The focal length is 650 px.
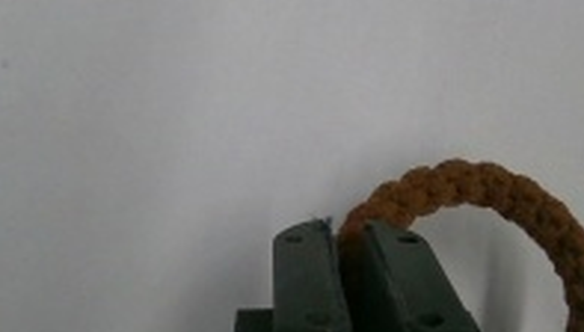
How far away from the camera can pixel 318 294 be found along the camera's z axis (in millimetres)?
83

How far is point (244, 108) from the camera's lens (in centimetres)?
13.8

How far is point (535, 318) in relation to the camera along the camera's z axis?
128mm

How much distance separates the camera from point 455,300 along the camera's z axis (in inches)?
3.14

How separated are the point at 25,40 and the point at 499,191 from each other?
102mm

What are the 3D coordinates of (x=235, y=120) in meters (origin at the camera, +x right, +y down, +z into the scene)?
(-0.012, -0.009, 0.137)

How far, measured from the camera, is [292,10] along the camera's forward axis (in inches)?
5.73

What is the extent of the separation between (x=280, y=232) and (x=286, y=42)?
1.82 inches

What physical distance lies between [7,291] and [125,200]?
2.9 cm

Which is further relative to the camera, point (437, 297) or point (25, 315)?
point (25, 315)

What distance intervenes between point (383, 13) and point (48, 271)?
0.295 ft

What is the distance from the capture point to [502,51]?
0.478ft

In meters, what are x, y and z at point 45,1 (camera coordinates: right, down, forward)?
(-0.053, -0.035, 0.143)

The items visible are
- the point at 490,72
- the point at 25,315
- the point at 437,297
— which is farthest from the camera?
the point at 490,72

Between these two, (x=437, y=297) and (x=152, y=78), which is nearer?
(x=437, y=297)

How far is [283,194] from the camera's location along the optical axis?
133 mm

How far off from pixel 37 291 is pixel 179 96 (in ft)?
0.162

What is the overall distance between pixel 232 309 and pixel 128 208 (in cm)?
2.9

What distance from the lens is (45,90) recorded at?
0.449 ft

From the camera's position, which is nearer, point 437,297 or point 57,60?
point 437,297

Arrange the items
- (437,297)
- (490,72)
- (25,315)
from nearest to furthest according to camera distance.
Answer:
(437,297) → (25,315) → (490,72)

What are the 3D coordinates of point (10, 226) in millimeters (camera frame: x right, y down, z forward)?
(-57, 12, 128)

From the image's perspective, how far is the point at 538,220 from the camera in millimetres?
106
